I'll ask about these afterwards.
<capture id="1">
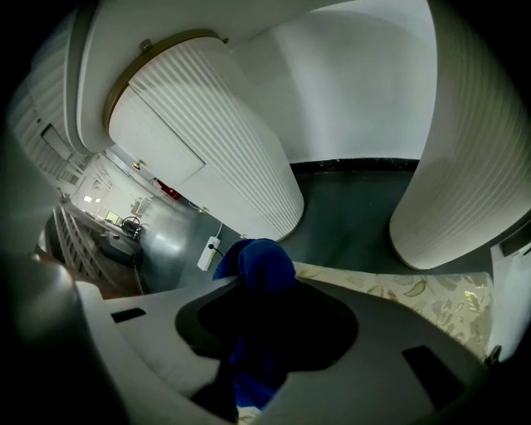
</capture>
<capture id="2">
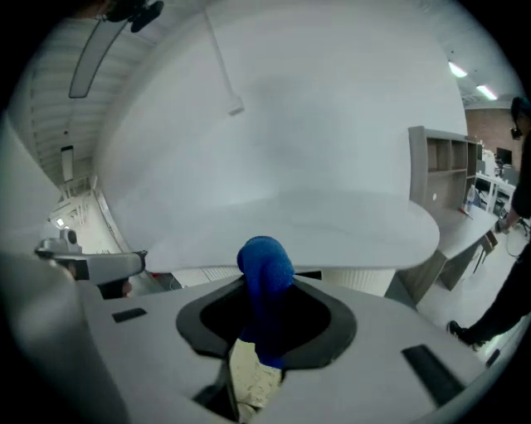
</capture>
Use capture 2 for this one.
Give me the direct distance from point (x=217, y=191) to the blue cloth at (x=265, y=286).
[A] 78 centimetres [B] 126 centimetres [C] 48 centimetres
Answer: A
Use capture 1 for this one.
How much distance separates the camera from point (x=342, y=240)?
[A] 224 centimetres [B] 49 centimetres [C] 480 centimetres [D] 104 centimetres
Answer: B
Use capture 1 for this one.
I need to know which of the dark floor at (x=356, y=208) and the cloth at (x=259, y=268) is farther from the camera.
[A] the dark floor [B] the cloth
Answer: A
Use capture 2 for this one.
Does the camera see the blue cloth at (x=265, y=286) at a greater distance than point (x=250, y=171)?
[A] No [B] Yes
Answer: A
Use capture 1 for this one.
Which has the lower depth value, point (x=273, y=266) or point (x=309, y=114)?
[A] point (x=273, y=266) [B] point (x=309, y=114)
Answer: A
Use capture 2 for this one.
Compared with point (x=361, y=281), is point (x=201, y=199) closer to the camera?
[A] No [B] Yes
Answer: A
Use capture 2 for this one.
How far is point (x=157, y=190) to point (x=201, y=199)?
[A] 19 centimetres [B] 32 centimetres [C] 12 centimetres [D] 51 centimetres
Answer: D
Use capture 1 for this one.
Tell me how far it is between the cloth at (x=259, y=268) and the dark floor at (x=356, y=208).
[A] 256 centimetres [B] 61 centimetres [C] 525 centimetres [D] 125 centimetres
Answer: B
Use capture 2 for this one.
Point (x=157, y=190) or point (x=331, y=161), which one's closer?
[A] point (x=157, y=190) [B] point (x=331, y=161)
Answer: B
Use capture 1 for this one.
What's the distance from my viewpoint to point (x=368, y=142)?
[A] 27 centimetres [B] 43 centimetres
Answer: B
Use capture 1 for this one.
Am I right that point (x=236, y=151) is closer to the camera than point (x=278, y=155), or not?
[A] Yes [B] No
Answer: A
